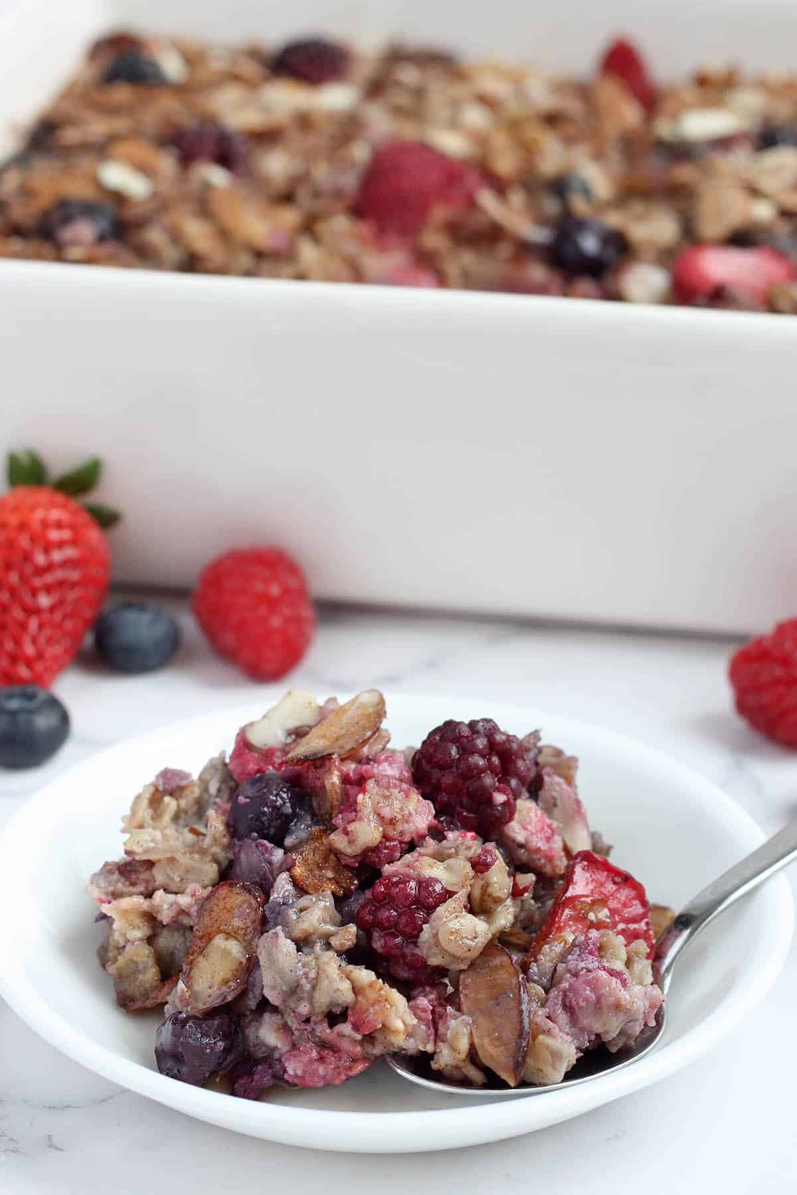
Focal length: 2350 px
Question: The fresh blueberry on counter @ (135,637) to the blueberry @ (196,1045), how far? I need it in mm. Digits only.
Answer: 149

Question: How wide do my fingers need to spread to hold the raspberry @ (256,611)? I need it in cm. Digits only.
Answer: 2.2

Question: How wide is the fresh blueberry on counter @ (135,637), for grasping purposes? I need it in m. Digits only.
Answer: 0.017

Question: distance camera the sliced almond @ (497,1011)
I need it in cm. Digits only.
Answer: 32.6

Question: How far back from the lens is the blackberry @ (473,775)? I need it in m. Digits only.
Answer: 0.351

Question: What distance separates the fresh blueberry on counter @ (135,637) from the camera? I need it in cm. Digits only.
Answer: 46.3

